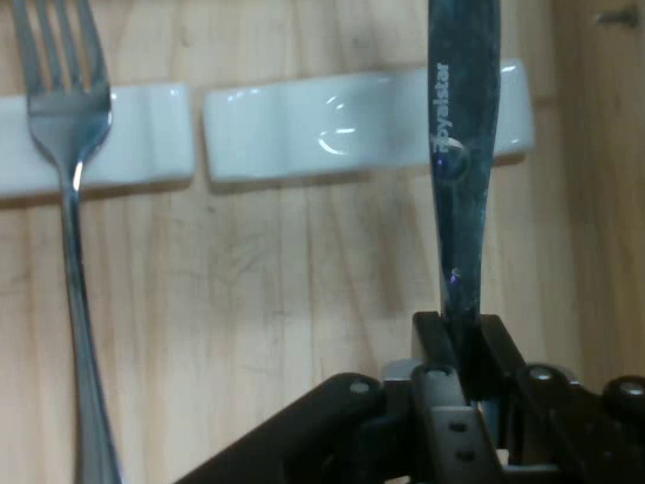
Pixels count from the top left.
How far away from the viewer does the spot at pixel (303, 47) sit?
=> 9.8 inches.
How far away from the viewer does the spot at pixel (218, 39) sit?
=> 9.8 inches.
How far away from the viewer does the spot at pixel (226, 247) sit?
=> 9.7 inches.
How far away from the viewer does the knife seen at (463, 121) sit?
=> 6.3 inches.
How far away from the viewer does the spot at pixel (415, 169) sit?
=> 9.8 inches.
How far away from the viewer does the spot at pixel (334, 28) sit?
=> 9.8 inches.
